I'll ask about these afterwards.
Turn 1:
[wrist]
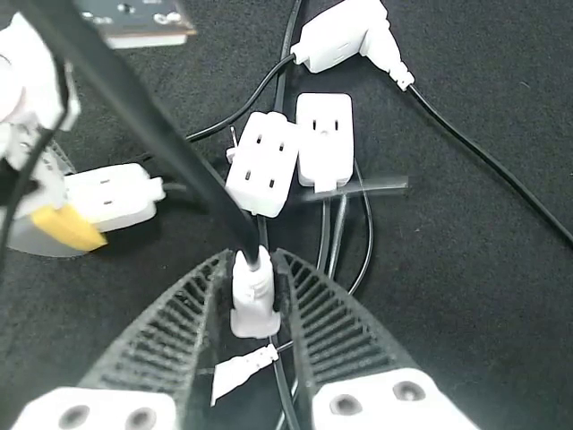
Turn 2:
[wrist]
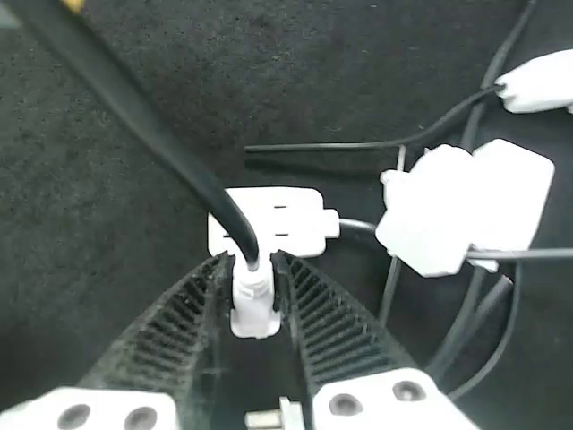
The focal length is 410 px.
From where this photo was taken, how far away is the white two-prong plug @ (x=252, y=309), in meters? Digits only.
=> 0.124
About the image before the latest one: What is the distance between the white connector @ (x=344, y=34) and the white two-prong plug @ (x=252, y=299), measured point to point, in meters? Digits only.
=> 0.173
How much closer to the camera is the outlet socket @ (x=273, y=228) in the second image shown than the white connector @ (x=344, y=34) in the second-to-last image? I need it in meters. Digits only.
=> 0.059
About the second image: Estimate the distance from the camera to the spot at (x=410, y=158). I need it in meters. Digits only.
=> 0.201
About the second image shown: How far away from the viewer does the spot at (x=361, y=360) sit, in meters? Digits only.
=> 0.087
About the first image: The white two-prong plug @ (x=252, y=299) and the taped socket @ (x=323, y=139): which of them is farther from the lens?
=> taped socket
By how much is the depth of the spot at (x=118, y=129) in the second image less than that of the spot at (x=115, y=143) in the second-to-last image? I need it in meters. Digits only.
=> 0.044
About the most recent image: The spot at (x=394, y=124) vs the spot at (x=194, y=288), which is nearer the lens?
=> spot at (x=194, y=288)
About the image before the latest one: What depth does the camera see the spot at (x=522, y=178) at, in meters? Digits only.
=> 0.228
